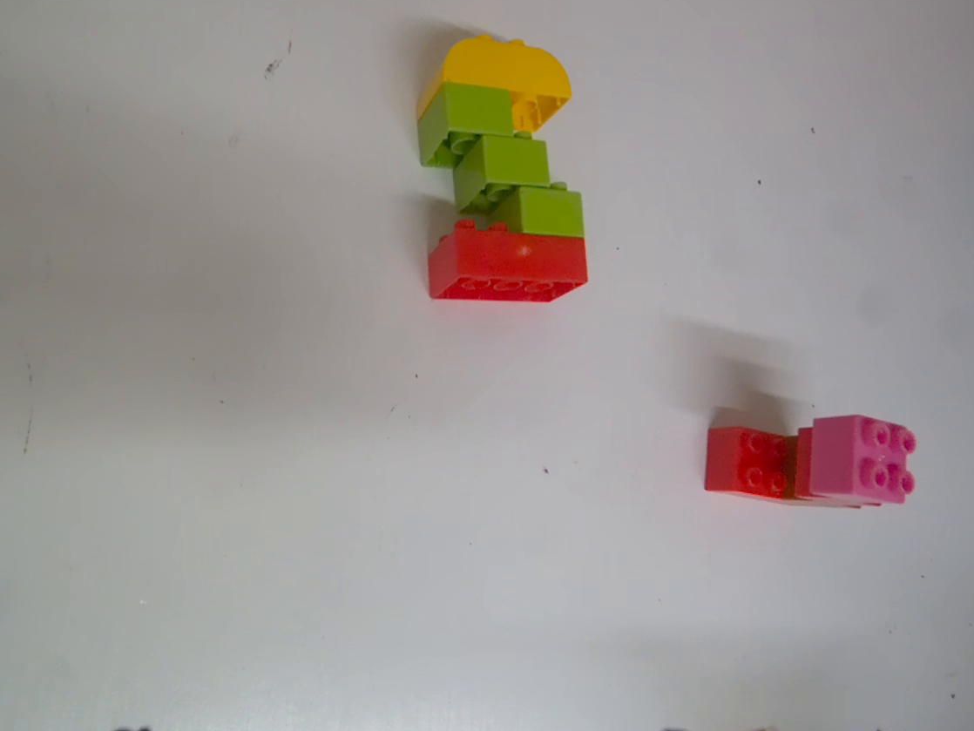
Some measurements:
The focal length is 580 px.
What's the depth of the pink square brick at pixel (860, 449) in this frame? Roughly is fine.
27 cm.
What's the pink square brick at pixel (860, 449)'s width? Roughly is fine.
4 cm.
